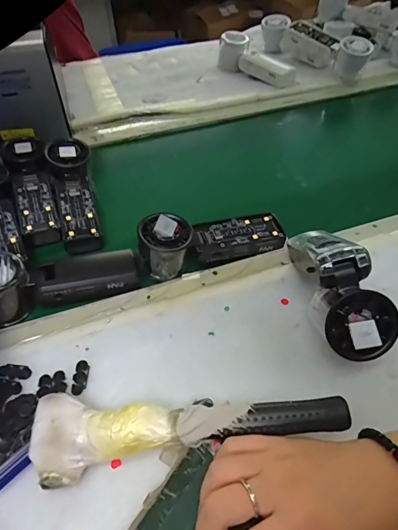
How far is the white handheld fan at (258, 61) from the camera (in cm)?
68.7
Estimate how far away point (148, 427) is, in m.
0.256
